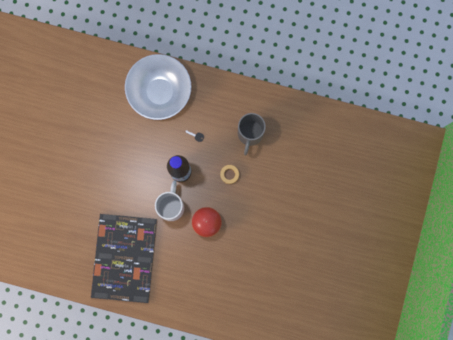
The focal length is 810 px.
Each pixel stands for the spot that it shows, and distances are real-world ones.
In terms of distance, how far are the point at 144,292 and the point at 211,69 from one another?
25.85 inches

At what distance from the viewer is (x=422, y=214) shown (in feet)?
7.457

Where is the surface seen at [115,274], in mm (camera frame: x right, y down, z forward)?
(-308, 289, 2242)

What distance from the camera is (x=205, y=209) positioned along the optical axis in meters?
2.214

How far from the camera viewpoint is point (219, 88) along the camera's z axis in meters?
2.312

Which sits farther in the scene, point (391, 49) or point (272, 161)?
point (391, 49)

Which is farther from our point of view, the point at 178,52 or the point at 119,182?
the point at 178,52

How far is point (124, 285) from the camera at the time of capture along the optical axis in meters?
2.239

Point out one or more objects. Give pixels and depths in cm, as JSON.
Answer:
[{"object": "bottle", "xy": [179, 168], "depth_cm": 209.1}, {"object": "bowl", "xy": [158, 86], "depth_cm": 230.9}]

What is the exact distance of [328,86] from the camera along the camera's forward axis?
3179 mm

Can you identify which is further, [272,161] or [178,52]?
[178,52]

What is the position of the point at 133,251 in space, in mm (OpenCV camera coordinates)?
(-258, 225, 2249)

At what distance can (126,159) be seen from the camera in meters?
2.290

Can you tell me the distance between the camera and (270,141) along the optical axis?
2.296m

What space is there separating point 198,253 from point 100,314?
968 millimetres

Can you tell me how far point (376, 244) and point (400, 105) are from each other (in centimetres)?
105.1

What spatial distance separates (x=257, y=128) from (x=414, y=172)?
0.458 meters

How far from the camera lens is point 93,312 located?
3.085 m
